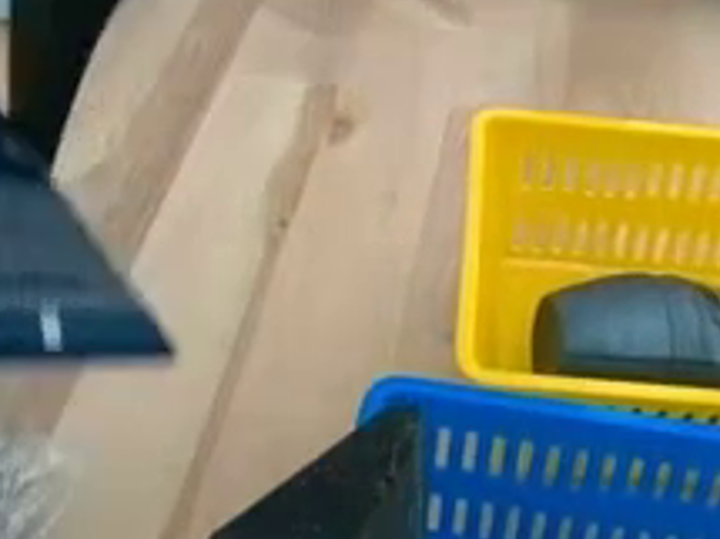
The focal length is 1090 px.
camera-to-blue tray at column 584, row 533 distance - 11.2 inches
